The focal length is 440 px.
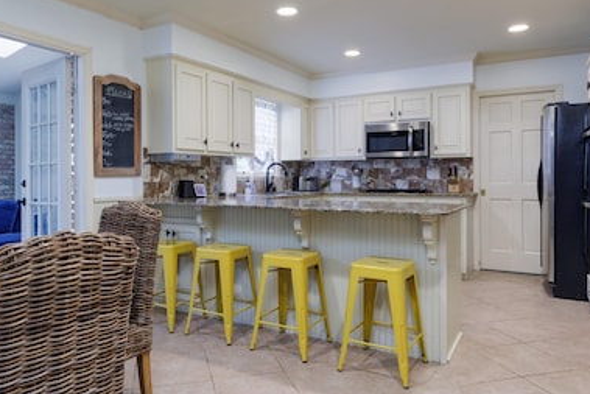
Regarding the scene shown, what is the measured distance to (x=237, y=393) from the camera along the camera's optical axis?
7.50 ft

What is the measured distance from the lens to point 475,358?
273 centimetres

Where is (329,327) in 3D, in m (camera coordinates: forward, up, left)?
(2.98, -0.86, -0.22)

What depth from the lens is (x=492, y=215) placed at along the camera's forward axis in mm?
5154

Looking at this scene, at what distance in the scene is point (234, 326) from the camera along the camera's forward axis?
10.8ft

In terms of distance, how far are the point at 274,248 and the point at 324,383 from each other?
1.02 m

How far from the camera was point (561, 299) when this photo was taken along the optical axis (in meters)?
4.01

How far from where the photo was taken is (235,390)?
2.32 meters

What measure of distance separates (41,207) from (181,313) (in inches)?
56.1

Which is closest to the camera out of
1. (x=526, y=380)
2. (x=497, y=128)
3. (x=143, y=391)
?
(x=143, y=391)

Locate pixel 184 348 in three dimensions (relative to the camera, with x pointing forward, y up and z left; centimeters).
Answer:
(287, -97, 72)

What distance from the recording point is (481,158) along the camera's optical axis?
5146mm

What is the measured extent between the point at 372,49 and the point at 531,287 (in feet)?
9.31

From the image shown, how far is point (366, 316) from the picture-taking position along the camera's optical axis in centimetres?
280

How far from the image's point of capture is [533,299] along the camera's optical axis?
401 centimetres

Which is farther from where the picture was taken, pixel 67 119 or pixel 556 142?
pixel 556 142

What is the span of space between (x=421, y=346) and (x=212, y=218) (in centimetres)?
170

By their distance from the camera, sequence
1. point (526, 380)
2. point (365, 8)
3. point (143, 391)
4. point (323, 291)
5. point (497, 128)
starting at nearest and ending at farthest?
point (143, 391) → point (526, 380) → point (323, 291) → point (365, 8) → point (497, 128)

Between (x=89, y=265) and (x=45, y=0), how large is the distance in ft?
9.17

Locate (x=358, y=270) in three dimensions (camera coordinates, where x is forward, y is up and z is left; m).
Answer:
(2.44, -0.39, -0.34)

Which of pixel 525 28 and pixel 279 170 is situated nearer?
pixel 525 28

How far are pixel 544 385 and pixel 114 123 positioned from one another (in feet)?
10.9
